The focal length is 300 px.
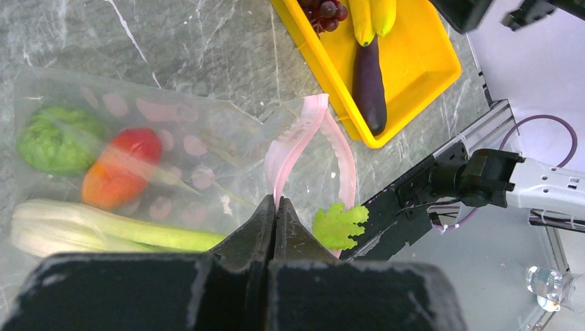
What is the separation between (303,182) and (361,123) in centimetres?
12.5

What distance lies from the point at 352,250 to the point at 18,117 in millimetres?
478

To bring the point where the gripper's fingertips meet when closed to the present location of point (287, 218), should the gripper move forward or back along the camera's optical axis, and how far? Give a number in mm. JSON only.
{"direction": "back", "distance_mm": 39}

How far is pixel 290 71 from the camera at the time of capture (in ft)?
1.49

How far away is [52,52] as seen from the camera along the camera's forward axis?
332 mm

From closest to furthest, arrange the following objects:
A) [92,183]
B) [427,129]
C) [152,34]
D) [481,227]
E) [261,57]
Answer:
[92,183] → [152,34] → [261,57] → [427,129] → [481,227]

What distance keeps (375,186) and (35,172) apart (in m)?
0.47

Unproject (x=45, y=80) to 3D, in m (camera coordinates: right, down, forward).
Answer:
(-0.276, -0.098, 0.330)

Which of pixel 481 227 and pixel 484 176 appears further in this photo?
pixel 481 227

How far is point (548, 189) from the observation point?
1.314 ft

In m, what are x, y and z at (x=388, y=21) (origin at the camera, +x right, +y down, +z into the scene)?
(0.139, -0.211, 0.427)

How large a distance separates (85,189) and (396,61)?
512 mm

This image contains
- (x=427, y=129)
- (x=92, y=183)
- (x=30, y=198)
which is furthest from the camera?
(x=427, y=129)

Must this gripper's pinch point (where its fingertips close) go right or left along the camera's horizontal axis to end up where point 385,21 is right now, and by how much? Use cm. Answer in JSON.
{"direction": "right", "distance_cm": 14.1}

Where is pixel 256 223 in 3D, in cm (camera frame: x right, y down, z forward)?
(-1.2, 2.0, 10.5)

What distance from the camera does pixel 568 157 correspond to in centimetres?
63.6

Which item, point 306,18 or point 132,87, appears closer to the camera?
point 132,87

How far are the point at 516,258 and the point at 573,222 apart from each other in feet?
0.45

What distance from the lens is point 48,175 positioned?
0.33 metres

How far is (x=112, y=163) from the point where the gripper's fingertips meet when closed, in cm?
24.7

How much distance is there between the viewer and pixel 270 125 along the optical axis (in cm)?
44.0

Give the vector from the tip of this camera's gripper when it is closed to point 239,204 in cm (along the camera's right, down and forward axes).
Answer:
(-6.8, 3.5, 27.3)

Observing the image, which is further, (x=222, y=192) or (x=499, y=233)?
(x=499, y=233)

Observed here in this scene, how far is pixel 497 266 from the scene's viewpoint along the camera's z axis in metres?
0.67

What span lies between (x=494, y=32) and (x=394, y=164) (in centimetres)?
38.5

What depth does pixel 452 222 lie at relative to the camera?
1.935 ft

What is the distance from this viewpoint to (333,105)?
1.558ft
